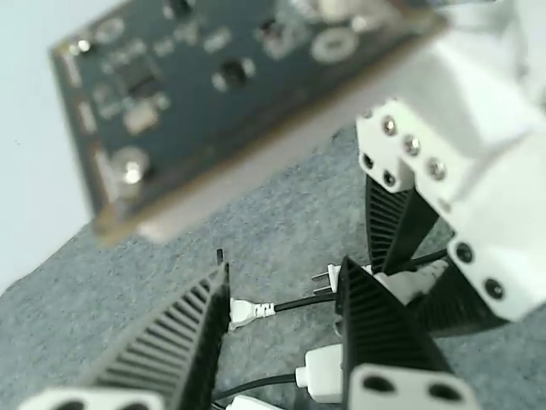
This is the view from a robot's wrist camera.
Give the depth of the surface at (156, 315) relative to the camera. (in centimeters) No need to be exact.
10 centimeters
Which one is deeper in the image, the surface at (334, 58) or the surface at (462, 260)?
the surface at (462, 260)
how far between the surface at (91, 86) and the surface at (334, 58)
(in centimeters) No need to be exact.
4 centimeters
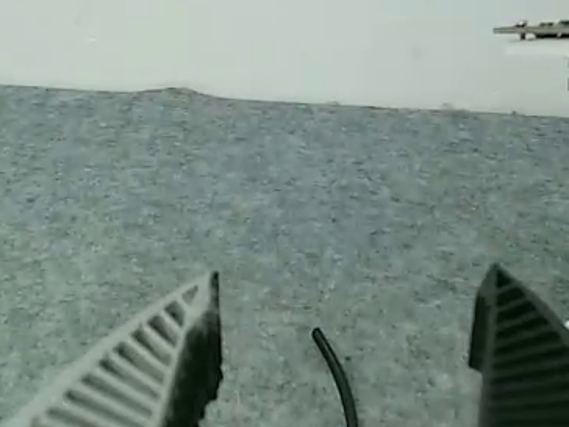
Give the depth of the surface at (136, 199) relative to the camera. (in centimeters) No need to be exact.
38 centimeters
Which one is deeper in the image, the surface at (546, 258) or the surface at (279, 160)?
the surface at (279, 160)
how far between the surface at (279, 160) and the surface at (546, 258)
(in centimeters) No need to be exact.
16 centimeters
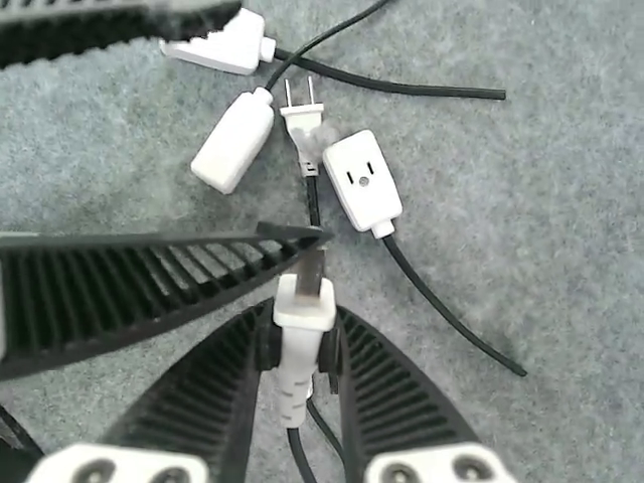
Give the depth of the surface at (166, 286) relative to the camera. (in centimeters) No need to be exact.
9 centimeters
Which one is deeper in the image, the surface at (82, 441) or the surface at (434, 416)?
the surface at (82, 441)
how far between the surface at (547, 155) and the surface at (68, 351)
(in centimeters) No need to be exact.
27 centimeters
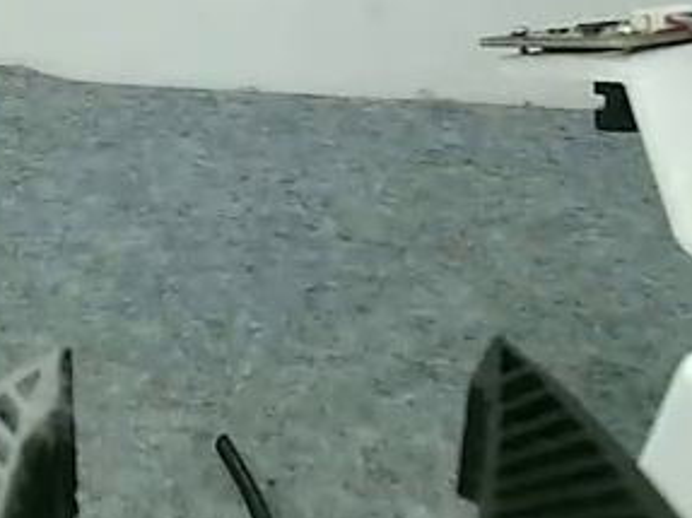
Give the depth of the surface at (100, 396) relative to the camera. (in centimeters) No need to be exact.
32 centimeters
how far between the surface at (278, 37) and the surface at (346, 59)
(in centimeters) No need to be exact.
3 centimeters
